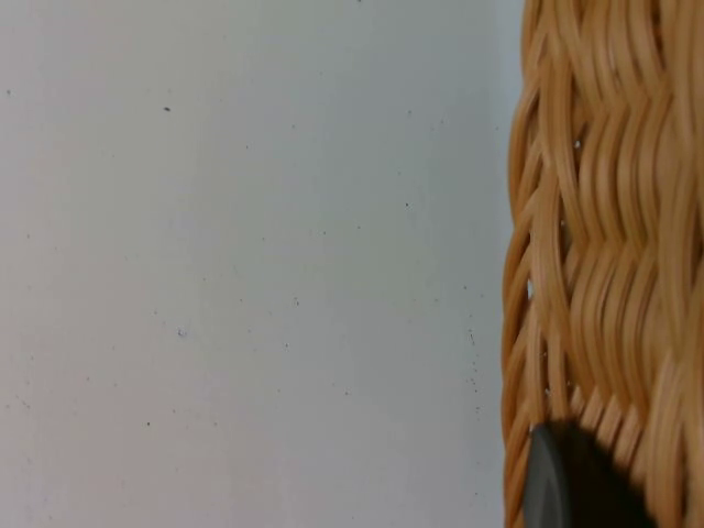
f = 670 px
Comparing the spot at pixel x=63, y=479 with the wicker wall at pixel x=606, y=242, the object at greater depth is the spot at pixel x=63, y=479.
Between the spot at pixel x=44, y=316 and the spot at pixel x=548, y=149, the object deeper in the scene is the spot at pixel x=44, y=316.
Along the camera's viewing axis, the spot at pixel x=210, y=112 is 264 mm out.
